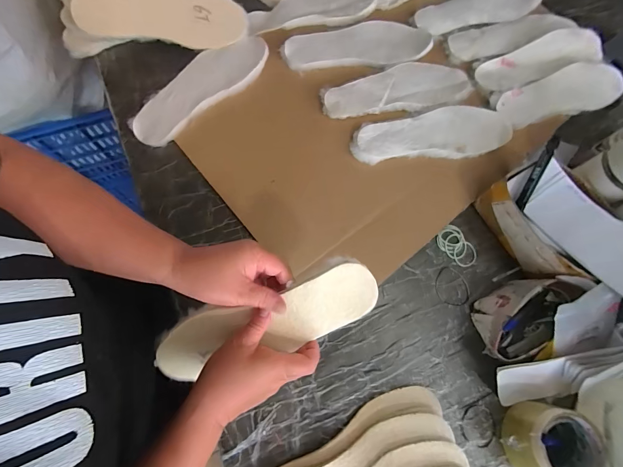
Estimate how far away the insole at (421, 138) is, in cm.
56.5
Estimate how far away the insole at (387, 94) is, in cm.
59.1
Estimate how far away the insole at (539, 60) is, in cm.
61.7
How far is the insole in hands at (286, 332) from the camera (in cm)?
36.5
